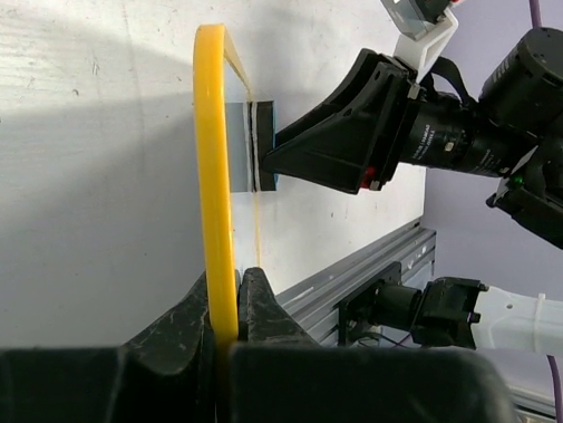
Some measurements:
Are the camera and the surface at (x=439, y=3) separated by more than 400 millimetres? no
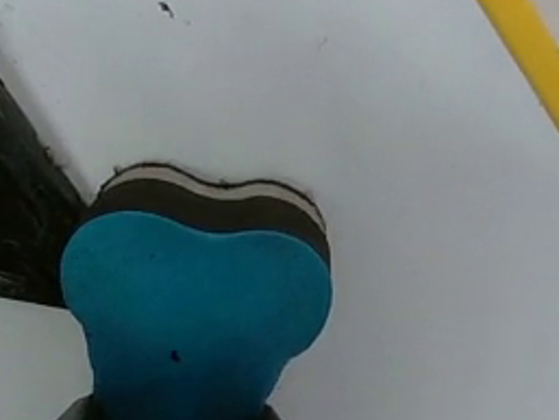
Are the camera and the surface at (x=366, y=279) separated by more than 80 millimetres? yes
